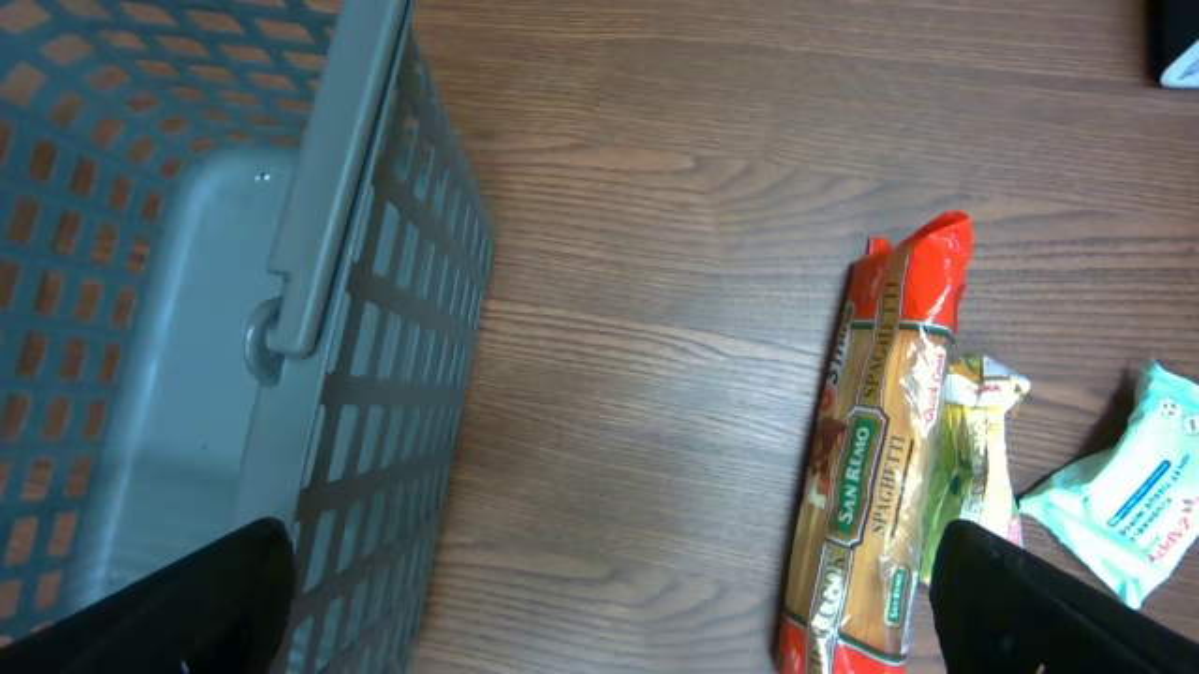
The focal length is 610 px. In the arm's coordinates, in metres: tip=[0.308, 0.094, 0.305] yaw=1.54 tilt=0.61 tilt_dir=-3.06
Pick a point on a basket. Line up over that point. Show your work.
Basket: pixel (248, 234)
Going straight down, the gripper lands at: (633, 459)
Error right in the image: about -0.275 m
Error up in the image: about 0.154 m
Image right, in the arm's axes = (cos(yaw), sin(yaw)) = (cos(1.54), sin(1.54)) = (0.031, 1.000)
Image up, in the arm's axes = (-sin(yaw), cos(yaw)) = (-1.000, 0.031)
Move = error right * image right + error up * image up = -0.275 * (0.031, 1.000) + 0.154 * (-1.000, 0.031) = (-0.163, -0.270) m
Goal = tip + move = (0.308, 0.094) + (-0.163, -0.270) = (0.145, -0.176) m
Length of the move = sqrt((-0.163)^2 + (-0.270)^2) = 0.315 m
Lined up before moving (within 0.02 m)? 0.315 >= 0.02, so no
